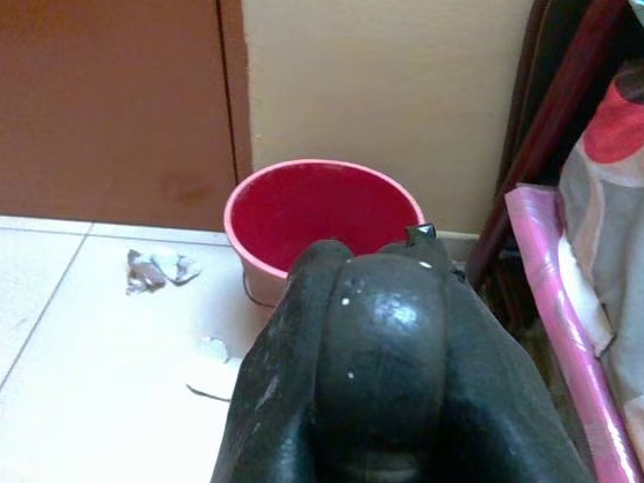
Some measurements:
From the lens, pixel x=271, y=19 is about 69.6 centimeters away.
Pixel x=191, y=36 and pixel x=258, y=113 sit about 16.3 centimeters from each other.
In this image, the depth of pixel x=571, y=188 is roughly 60.3 centimeters.
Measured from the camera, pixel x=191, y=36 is 73.0 centimeters away.
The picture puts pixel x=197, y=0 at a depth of 68.7 centimeters.
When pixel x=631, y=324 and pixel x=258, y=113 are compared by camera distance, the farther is pixel x=258, y=113.
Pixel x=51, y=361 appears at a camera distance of 85.1 centimeters.
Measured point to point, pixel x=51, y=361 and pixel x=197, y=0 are 66.1 centimeters apart.
